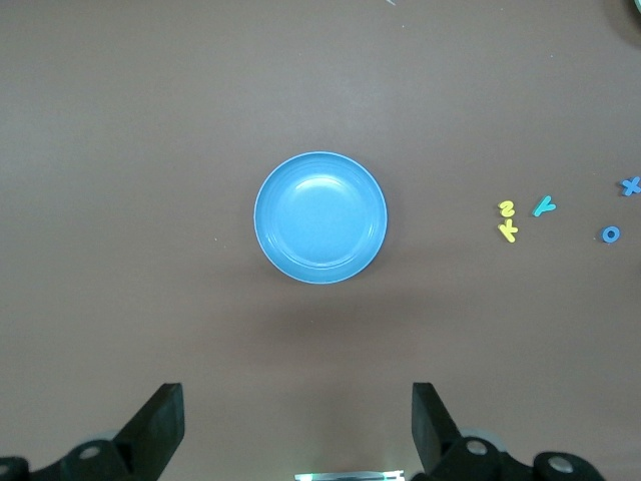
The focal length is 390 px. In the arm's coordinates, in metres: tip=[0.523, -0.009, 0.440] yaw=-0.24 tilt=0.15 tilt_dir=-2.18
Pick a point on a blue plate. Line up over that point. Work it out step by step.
Blue plate: at (322, 210)
Going straight down, the gripper lands at: (331, 220)
Error right in the image ≈ -0.014 m
Error up in the image ≈ 0.015 m
Image right, in the arm's axes = (cos(yaw), sin(yaw)) = (cos(-0.24), sin(-0.24)) = (0.971, -0.238)
Image up, in the arm's axes = (-sin(yaw), cos(yaw)) = (0.238, 0.971)
Move = error right × image right + error up × image up = -0.014 × (0.971, -0.238) + 0.015 × (0.238, 0.971) = (-0.010, 0.018) m
New position = tip + move = (0.523, -0.009) + (-0.010, 0.018) = (0.513, 0.009) m
Distance to move = √((-0.010)² + 0.018²) = 0.021 m
Lined up before moving (within 0.02 m)? 0.021 ≥ 0.02, so no
